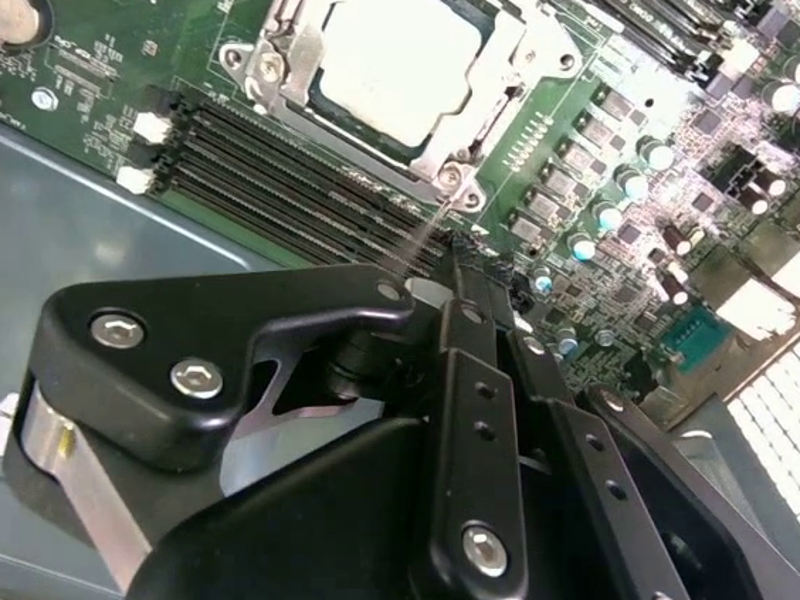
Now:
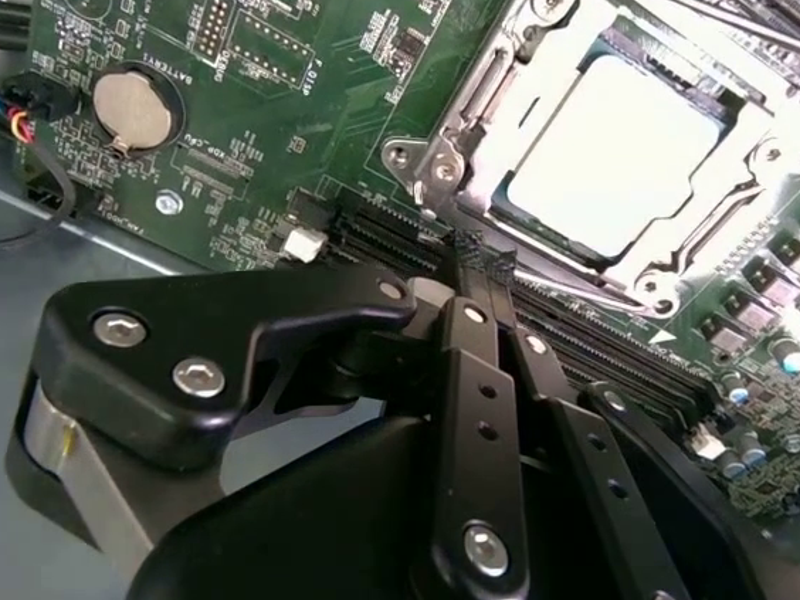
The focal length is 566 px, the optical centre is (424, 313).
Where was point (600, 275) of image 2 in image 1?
[410, 169]
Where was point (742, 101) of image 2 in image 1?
[497, 10]
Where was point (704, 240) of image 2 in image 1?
[488, 135]
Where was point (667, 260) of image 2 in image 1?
[465, 154]
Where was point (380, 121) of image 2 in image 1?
[216, 27]
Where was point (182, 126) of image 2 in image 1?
[51, 28]
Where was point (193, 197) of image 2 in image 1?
[66, 95]
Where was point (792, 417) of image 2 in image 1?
[601, 313]
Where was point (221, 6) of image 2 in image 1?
out of view
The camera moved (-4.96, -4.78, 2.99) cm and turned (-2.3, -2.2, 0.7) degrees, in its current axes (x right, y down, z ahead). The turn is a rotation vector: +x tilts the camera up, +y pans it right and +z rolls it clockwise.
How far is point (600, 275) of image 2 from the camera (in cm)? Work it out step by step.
Same point in image 1: (410, 169)
Lens distortion: small
Corrected for the turn = (410, 169) rotated by (2.3, 2.2, -0.7) degrees = (430, 145)
Shift in x = 430 - 600 = -170 px
Pixels from centre = 430 - 424 = 6 px
Depth = (focal length · move right - pixels from centre · move ahead) / shift = (566 · (-4.96) - 6 · 2.99) / (-170) = (-2807.36 - 17.94) / (-170) = -2825.3 / (-170) = 16.6 cm
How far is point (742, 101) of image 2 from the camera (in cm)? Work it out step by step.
Same point in image 1: (497, 10)
Lens distortion: small
Corrected for the turn = (497, 10) rotated by (2.3, 2.2, -0.7) degrees = (517, -23)
Shift in x = 517 - 742 = -225 px
Pixels from centre = 517 - 424 = 93 px
Depth = (focal length · move right - pixels from centre · move ahead) / shift = (566 · (-4.96) - 93 · 2.99) / (-225) = (-2807.36 - 278.07) / (-225) = -3085.43 / (-225) = 13.7 cm
